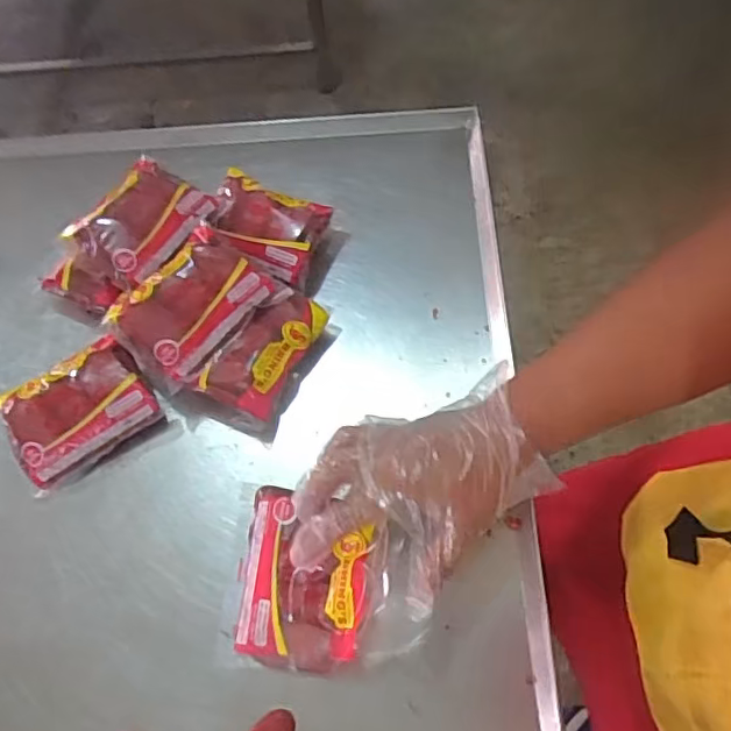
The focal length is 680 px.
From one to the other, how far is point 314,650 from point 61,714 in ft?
0.697

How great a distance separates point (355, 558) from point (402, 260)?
315 mm

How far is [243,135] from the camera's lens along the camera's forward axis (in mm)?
775

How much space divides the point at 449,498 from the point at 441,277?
0.270m

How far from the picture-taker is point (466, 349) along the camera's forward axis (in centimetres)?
65.6

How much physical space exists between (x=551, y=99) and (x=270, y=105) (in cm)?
80.4

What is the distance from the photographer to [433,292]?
0.691 meters

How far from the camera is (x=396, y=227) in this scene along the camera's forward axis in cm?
73.1

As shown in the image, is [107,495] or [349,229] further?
[349,229]

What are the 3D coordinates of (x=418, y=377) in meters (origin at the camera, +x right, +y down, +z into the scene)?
(0.051, 0.012, 0.647)

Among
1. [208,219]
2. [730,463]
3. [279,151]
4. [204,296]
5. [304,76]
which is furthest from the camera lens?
[304,76]

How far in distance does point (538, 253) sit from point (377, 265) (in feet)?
3.332

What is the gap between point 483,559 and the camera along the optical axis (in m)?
0.692

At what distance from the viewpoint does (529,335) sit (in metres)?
1.552

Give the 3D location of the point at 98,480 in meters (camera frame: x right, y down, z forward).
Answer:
(-0.244, 0.105, 0.618)

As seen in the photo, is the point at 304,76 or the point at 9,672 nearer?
the point at 9,672

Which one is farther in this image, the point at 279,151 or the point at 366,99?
the point at 366,99

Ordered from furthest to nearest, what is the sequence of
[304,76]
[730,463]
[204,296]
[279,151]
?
[304,76], [279,151], [204,296], [730,463]

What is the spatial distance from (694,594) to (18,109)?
2127mm

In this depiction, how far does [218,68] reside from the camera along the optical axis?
1845 millimetres

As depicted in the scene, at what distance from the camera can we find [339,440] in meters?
0.540

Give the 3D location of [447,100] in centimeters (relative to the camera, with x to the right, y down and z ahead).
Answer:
(24.5, -79.1, 201.6)

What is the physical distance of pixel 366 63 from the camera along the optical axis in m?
1.886
